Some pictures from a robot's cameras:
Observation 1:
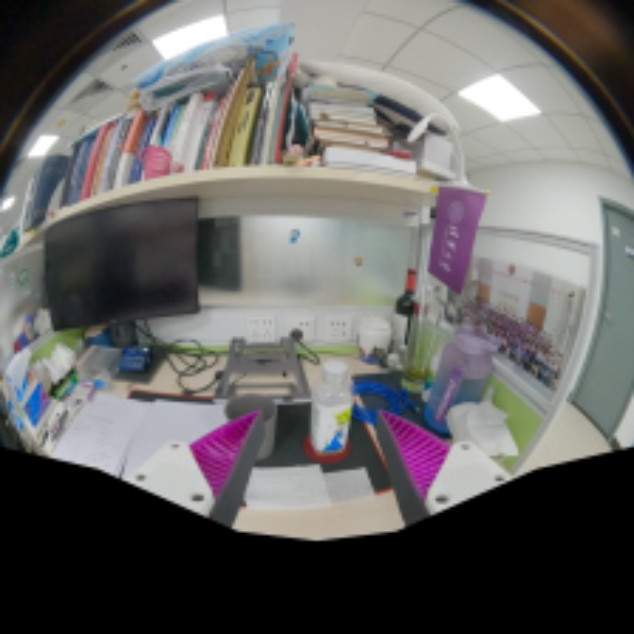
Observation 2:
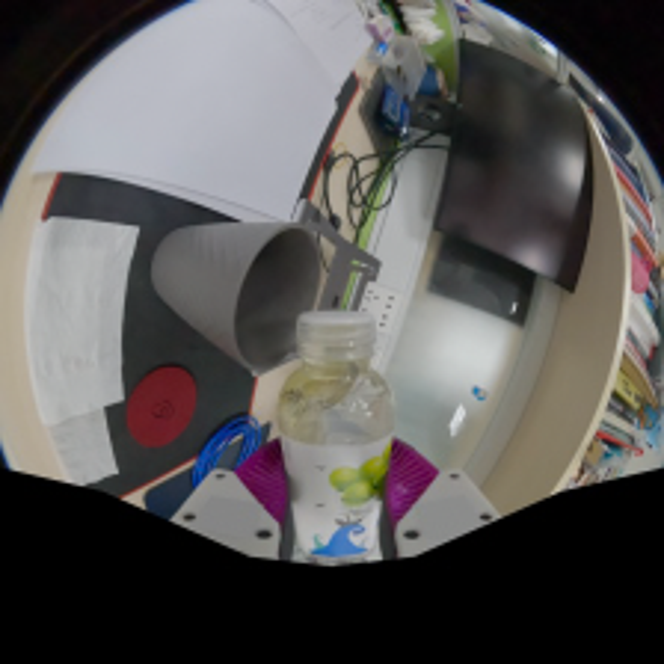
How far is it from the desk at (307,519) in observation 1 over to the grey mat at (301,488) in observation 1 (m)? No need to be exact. The distance is about 0.06 m.
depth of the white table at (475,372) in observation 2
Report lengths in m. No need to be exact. I'd say 0.47 m.
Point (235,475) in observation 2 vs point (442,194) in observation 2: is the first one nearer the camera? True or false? true
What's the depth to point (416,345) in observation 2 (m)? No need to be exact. 0.51 m or so.
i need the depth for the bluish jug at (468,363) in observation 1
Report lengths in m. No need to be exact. Around 0.38 m.
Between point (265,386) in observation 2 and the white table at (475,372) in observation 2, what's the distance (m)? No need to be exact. Somewhere around 0.41 m.
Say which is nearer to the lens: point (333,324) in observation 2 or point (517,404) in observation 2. The nearer one is point (333,324) in observation 2.
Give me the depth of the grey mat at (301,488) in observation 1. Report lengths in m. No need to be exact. It's about 0.32 m away.
